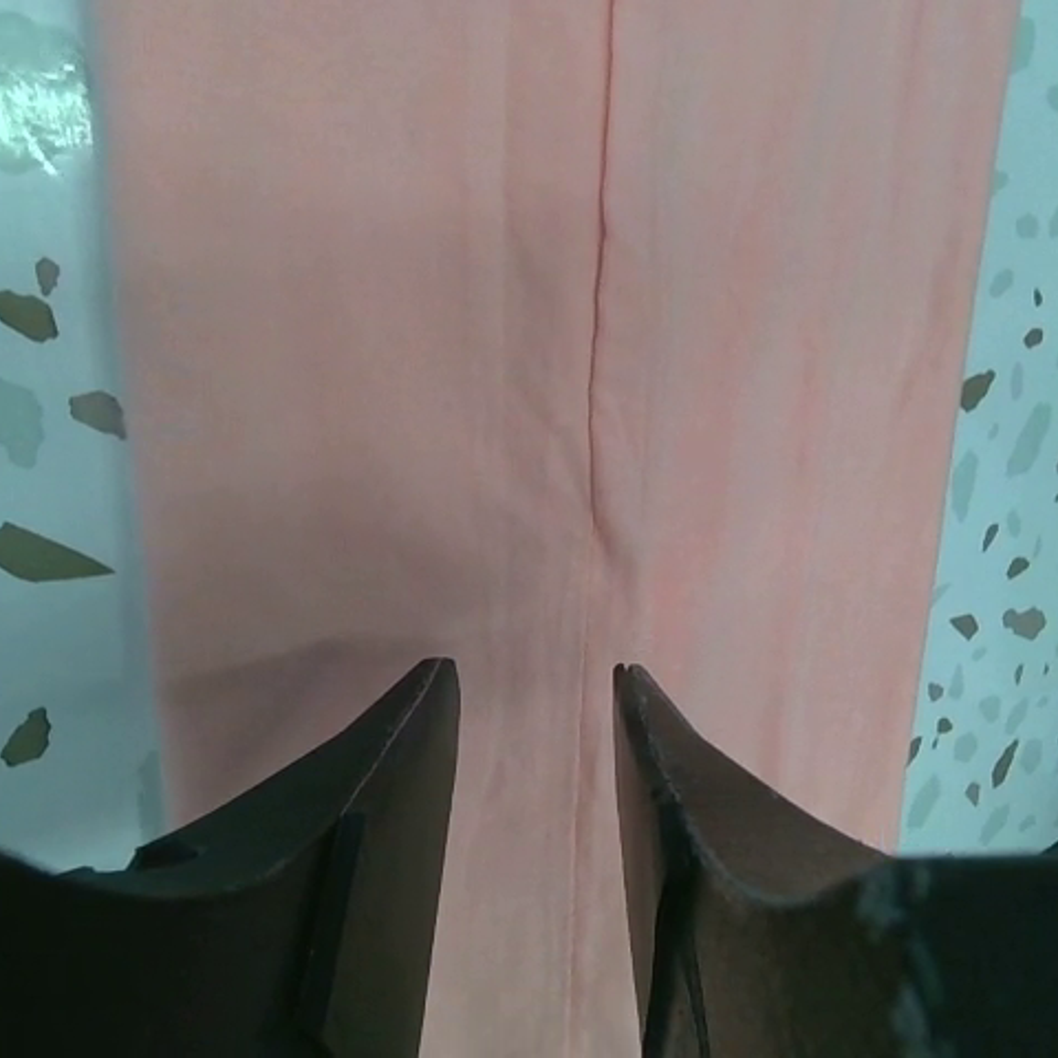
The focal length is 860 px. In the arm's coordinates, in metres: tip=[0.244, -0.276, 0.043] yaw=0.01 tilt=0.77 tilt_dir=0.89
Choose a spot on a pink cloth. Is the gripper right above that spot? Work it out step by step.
Pink cloth: at (545, 318)
Going straight down, the gripper lands at: (446, 612)
Error right in the picture ≈ 0.024 m
Error up in the picture ≈ 0.059 m
Picture right, in the arm's axes = (cos(yaw), sin(yaw)) = (cos(0.01), sin(0.01)) = (1.000, 0.010)
Picture up, in the arm's axes = (-sin(yaw), cos(yaw)) = (-0.010, 1.000)
Move = error right × picture right + error up × picture up = 0.024 × (1.000, 0.010) + 0.059 × (-0.010, 1.000) = (0.023, 0.059) m
New position = tip + move = (0.244, -0.276) + (0.023, 0.059) = (0.267, -0.217) m
Distance to move = √(0.023² + 0.059²) = 0.063 m
Lined up (within 0.02 m)? 0.063 ≥ 0.02, so no
